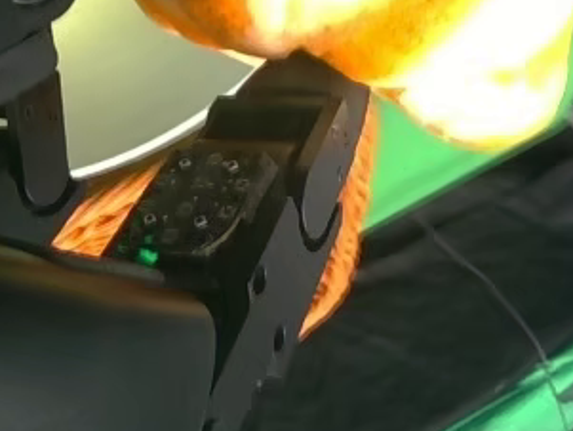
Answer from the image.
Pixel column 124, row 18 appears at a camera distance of 24.5 centimetres.
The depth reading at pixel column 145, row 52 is 24.2 centimetres.
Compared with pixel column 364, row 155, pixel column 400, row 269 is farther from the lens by 62.8 centimetres.
